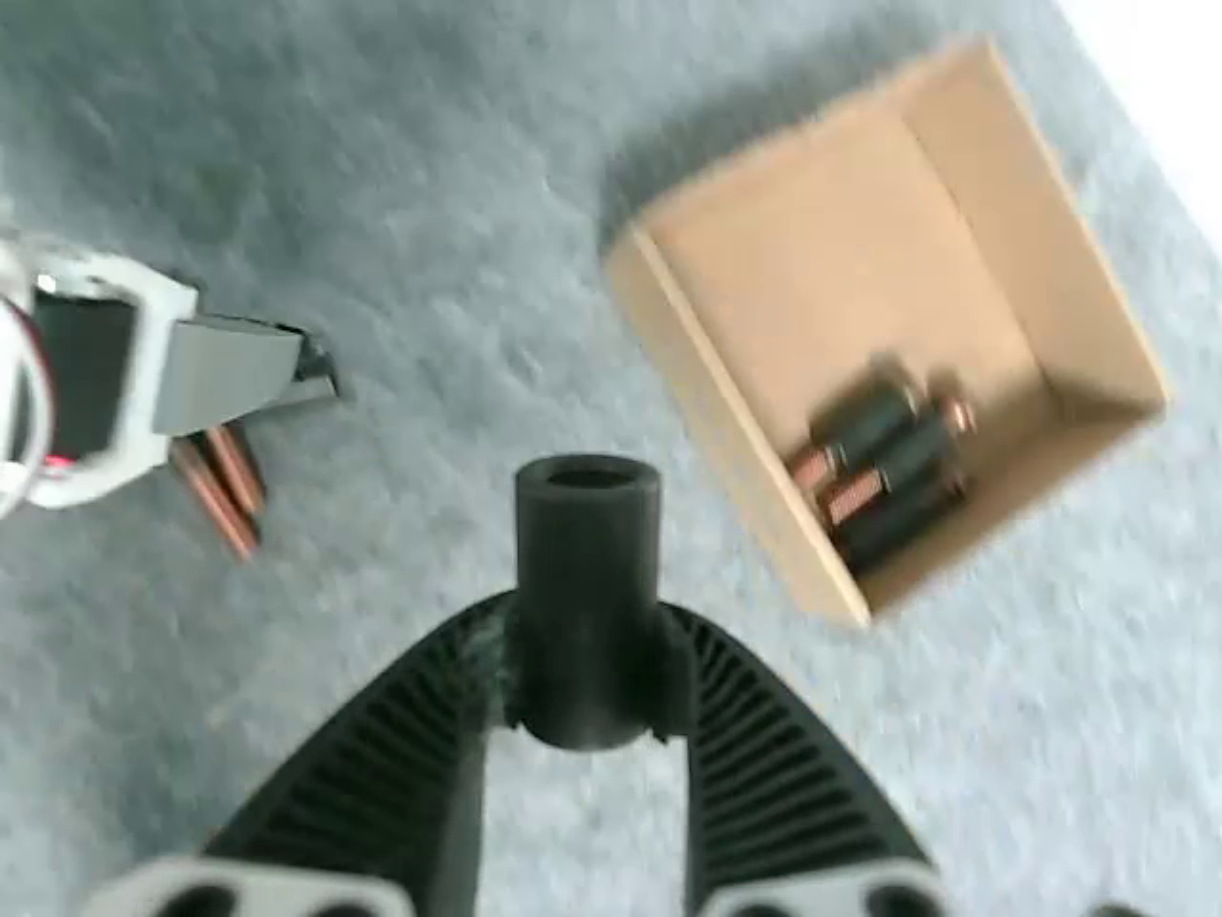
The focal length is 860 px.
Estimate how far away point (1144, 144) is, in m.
0.380
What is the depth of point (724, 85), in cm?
33.0
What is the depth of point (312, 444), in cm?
28.7
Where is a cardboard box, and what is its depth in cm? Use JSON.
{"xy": [821, 268], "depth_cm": 33.4}
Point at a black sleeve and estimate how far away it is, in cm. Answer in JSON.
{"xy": [587, 595], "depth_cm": 10.8}
